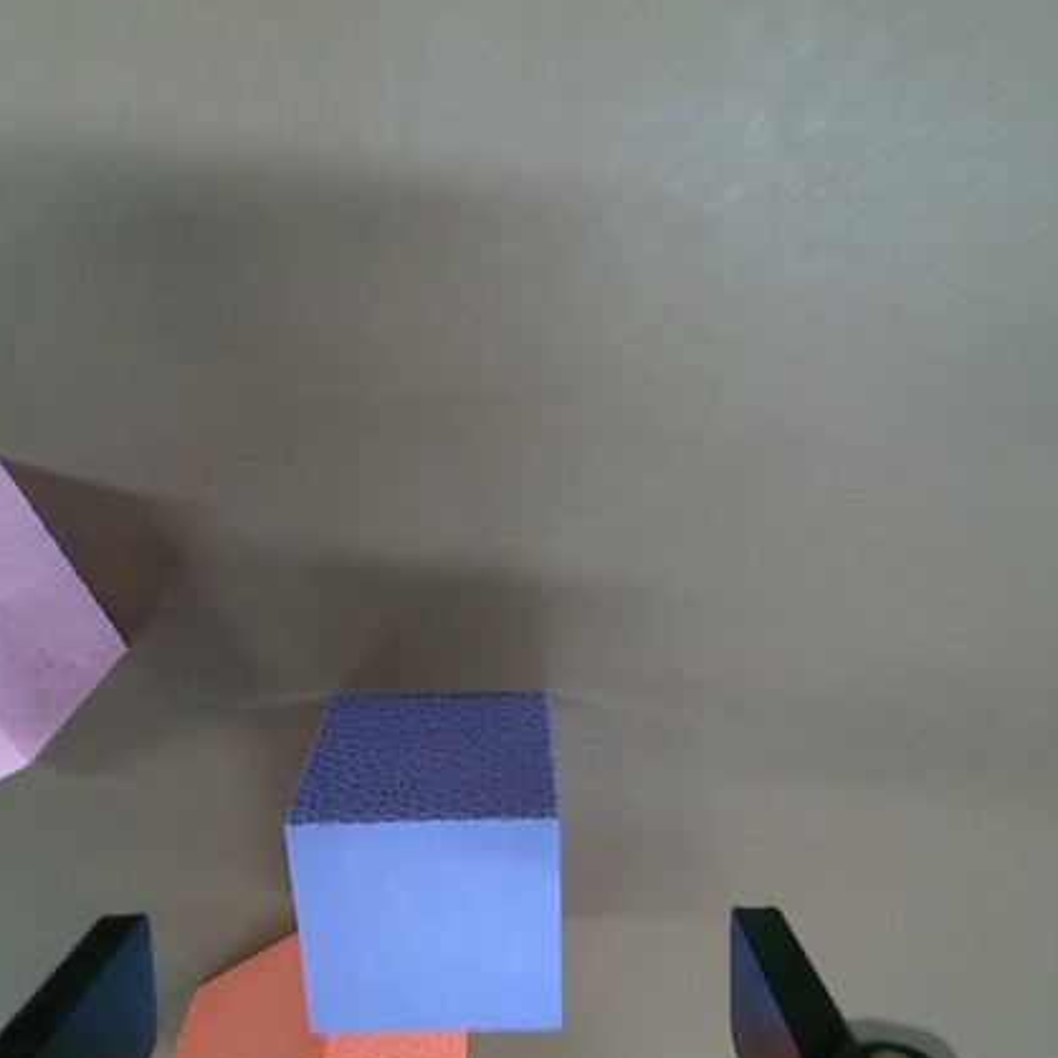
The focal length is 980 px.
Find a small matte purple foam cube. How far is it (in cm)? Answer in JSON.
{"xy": [426, 851], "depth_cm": 21.5}
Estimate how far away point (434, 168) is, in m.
0.219
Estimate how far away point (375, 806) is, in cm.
21.8
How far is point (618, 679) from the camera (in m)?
0.263
